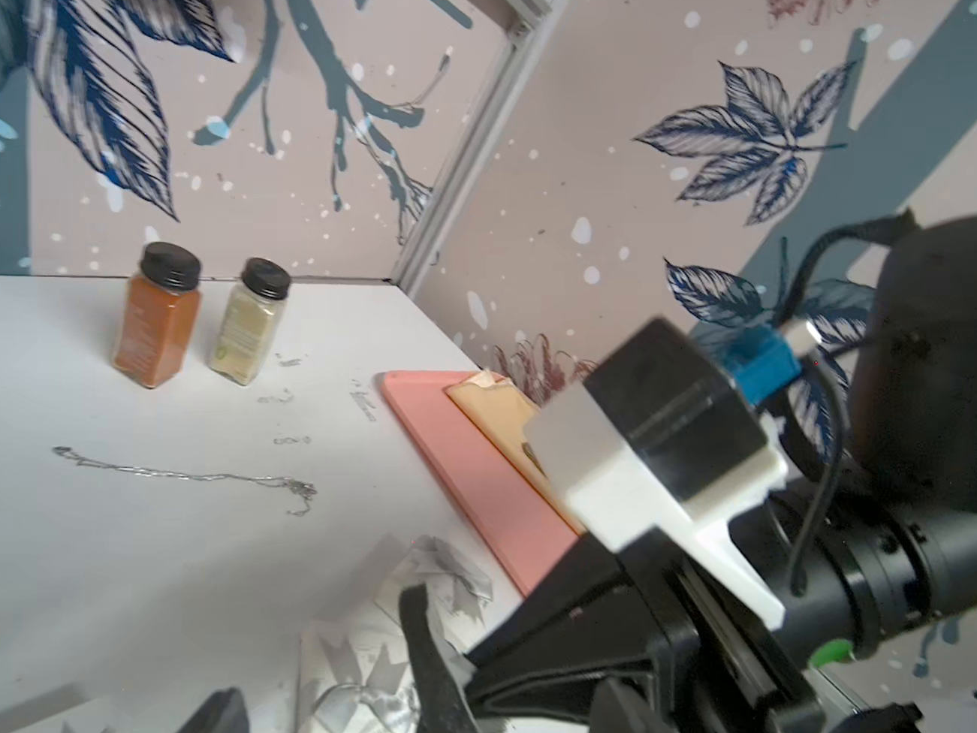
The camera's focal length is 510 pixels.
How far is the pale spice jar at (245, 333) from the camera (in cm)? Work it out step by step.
Actual size ~ 11.0 cm
Edge pixels: (230, 378), (270, 262)
Size in the image = sqrt((270 - 230)**2 + (378 - 262)**2) = 123 px
Distance = focal length * actual size / size in the image = 510 * 11.0 / 123 = 45.6 cm
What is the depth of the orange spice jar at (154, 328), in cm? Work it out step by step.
Actual size ~ 11.2 cm
Edge pixels: (141, 384), (176, 246)
Size in the image = sqrt((176 - 141)**2 + (384 - 246)**2) = 142 px
Distance = focal length * actual size / size in the image = 510 * 11.2 / 142 = 40.2 cm
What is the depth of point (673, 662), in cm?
15.5
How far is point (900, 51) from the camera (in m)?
0.519
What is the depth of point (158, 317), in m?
0.392
